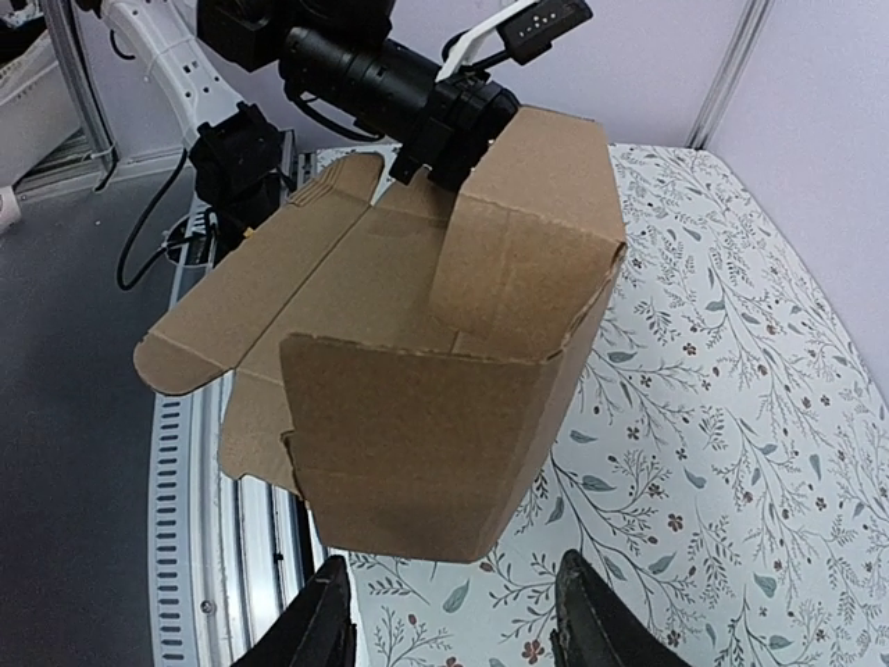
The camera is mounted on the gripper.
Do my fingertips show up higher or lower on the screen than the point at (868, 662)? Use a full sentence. The fingertips are higher in the shot.
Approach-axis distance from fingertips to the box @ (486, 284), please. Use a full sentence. The approach-axis offset between the TCP and the box @ (486, 284) is 6.5 cm.
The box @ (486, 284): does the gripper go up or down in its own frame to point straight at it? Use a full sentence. To aim directly at the box @ (486, 284), the end effector must shift, in its own frame, up.
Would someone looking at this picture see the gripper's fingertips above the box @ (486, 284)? No.
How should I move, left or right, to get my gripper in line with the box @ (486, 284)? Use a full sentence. Aligning the TCP with the box @ (486, 284) requires a shift to the right.
